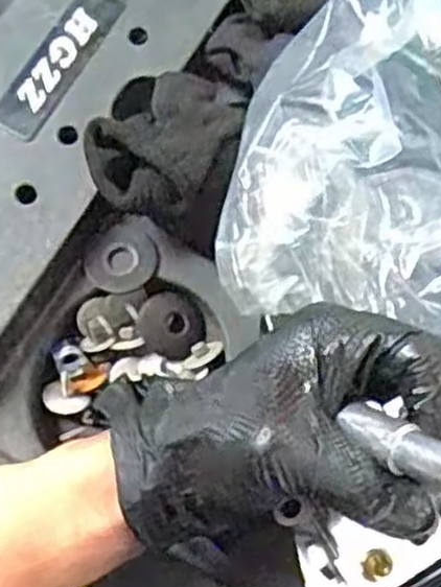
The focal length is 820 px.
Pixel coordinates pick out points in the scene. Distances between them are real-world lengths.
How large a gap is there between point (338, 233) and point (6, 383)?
199mm

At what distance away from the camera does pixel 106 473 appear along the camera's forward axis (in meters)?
0.334

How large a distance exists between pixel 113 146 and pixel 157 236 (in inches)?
1.99

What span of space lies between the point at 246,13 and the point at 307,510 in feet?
0.934

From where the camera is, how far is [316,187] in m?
0.440

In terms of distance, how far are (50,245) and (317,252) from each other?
0.476ft

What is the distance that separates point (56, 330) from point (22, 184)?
0.079 m

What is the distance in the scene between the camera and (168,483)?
12.56 inches

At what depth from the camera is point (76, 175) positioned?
0.470 meters

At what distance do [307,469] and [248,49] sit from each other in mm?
276

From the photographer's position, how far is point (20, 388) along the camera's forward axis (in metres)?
0.456

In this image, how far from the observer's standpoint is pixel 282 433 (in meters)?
0.292

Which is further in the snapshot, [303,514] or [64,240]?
[64,240]

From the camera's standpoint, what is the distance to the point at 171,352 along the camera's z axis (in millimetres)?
468

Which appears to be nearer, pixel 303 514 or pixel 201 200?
pixel 303 514

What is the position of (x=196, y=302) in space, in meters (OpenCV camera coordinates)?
(-0.012, 0.006, 0.470)

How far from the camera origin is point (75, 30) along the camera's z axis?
1.643 ft

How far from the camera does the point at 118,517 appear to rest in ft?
1.091

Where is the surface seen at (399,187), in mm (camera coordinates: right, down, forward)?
(87, -51, 403)

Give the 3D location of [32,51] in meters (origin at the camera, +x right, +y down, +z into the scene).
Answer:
(-0.100, -0.130, 0.500)

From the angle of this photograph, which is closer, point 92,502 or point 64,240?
point 92,502
